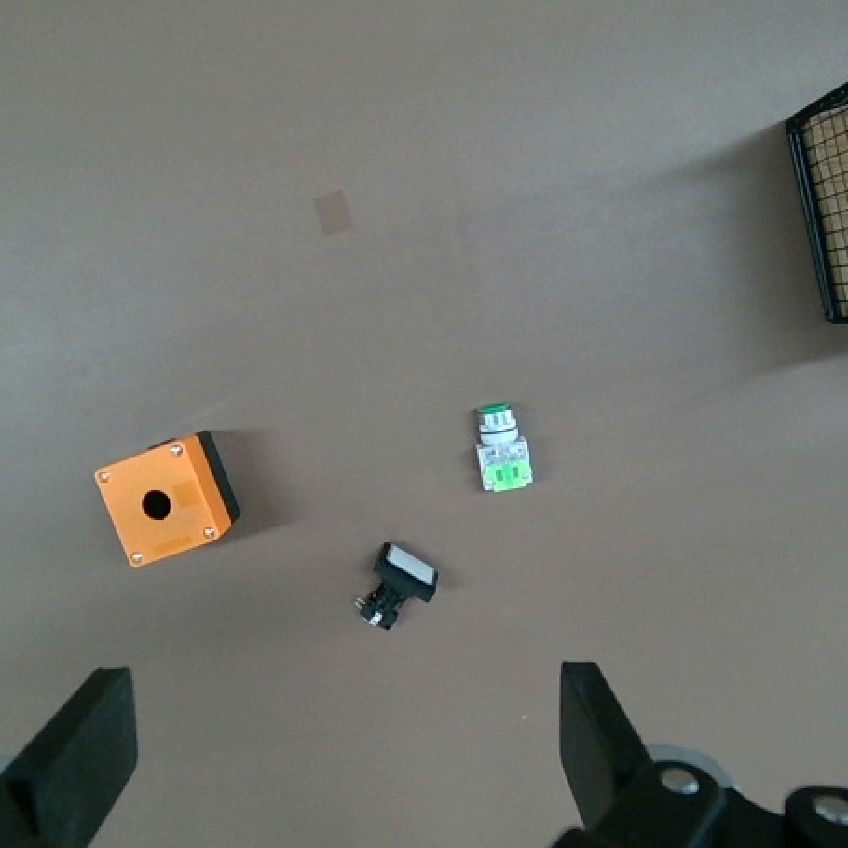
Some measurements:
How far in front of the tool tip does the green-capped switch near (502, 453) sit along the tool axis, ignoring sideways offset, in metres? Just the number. 0.376
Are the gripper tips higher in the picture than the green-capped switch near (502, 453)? no
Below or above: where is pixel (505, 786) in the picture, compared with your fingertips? below
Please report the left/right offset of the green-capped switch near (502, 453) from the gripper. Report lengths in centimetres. right: 8.8
